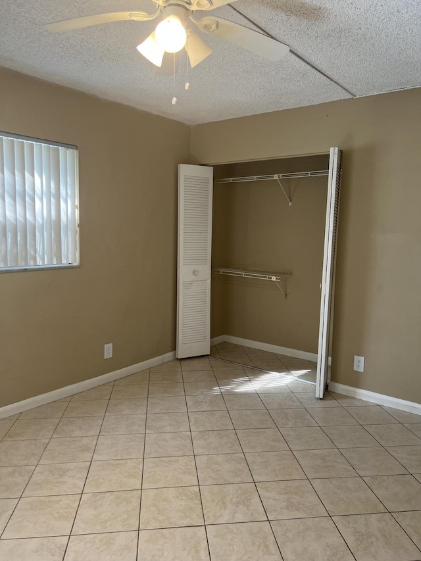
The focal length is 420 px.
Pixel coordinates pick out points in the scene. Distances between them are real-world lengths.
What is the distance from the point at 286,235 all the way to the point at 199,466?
2.71 m

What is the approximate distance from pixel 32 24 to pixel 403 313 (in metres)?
2.98

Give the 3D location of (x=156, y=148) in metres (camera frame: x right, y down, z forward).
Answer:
(-0.50, -1.21, 3.82)

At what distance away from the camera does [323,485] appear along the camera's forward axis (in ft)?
7.32

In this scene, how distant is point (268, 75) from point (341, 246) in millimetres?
1428

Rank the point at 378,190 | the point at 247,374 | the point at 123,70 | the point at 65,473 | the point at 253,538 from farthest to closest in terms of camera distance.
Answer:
the point at 247,374
the point at 378,190
the point at 123,70
the point at 65,473
the point at 253,538

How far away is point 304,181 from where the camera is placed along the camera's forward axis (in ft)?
13.9

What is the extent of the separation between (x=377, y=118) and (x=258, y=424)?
7.93 feet

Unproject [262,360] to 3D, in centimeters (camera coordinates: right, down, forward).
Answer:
(54, 83, 434)

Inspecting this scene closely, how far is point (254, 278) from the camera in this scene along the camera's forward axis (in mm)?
4723

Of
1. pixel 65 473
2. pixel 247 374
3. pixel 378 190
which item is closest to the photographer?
pixel 65 473

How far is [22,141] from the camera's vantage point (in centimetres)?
282

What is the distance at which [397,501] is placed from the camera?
211cm

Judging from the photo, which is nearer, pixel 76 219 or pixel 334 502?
pixel 334 502

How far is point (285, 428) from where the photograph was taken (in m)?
2.85

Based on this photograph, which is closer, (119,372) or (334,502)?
(334,502)

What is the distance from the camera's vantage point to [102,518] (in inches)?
76.0

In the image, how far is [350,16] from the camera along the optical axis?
6.27ft

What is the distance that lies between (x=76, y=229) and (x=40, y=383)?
3.88ft

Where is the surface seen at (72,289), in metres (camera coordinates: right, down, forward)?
(-1.07, 0.07, 3.23)

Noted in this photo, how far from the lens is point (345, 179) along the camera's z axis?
3.31 m

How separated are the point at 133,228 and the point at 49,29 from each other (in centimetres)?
210
